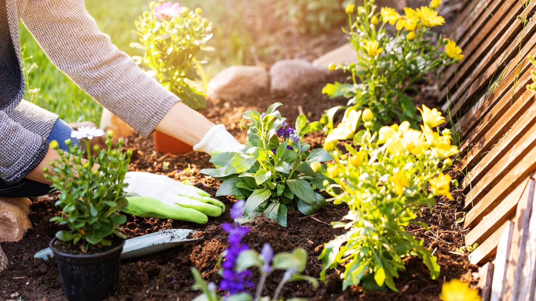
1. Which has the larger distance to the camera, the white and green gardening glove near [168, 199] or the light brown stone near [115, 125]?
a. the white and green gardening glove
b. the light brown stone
b.
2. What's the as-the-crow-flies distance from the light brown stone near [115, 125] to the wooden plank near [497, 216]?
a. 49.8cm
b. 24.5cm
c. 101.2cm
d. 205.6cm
c.
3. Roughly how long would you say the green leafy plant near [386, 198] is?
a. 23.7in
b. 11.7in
b.
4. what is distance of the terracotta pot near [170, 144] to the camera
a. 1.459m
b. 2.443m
a.
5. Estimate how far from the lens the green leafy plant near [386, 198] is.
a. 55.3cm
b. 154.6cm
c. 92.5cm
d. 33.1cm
c.
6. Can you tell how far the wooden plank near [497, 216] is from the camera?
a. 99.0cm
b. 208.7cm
a.
